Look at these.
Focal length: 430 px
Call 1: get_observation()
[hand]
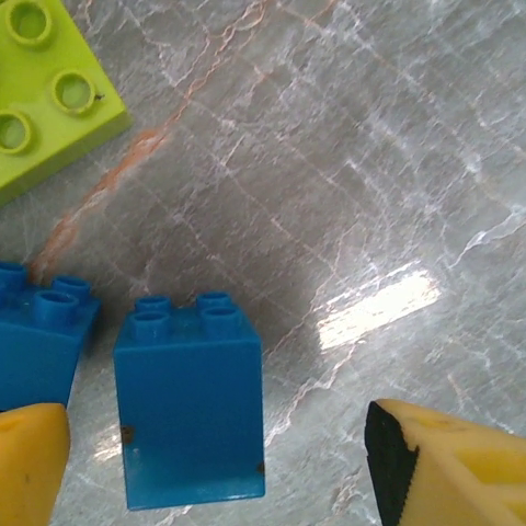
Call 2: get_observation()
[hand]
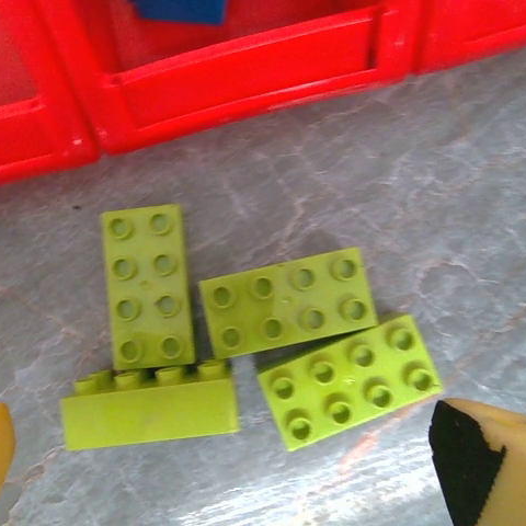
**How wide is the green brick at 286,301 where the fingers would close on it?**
3.1 centimeters.

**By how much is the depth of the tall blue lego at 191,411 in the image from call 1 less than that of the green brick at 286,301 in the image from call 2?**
7.3 centimeters.

